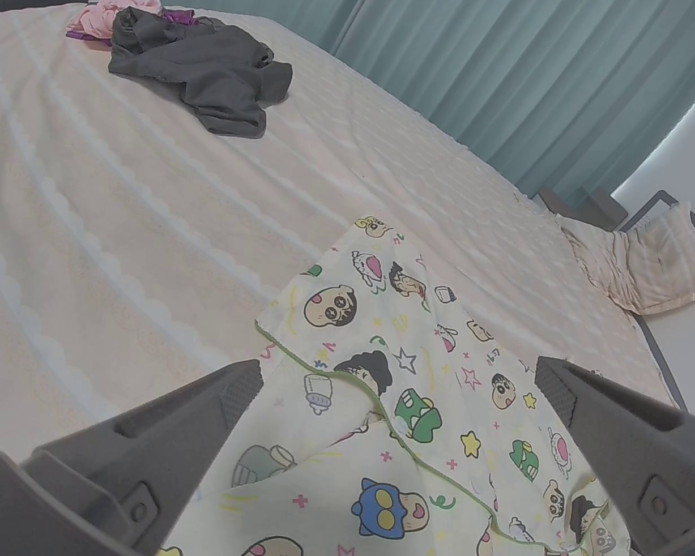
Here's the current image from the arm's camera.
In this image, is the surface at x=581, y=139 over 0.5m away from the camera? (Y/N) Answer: Y
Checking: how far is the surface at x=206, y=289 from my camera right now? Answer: About 0.238m
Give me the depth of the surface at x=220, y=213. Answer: About 0.291m
